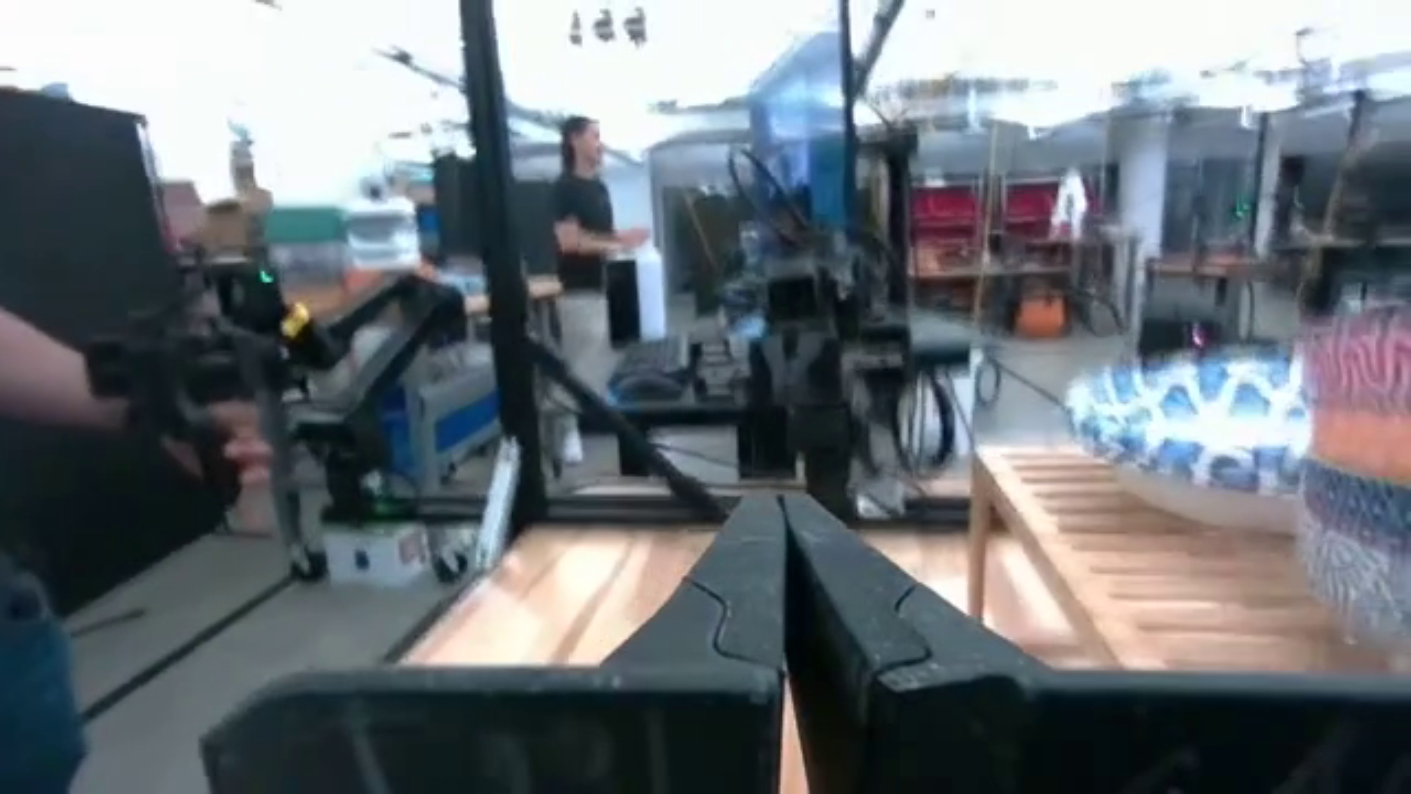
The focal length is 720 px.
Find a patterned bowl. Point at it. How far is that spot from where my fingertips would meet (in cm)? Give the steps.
Where the fingertips would meet: pixel (784, 522), depth ≈ 10.9 cm
Patterned bowl: pixel (1354, 517), depth ≈ 25.1 cm
Forward = object depth − fingertip depth = 25.1 − 10.9 = 14.2 cm
Right of the fingertips ≈ 21.6 cm
Down from the fingertips ≈ 2.3 cm
Distance = √(forward² + right² + down²) = √(14.2² + 21.6² + 2.3²) = 26.0 cm
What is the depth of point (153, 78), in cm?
286.3
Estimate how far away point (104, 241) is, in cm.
247.7
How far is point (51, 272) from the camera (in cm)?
227.9
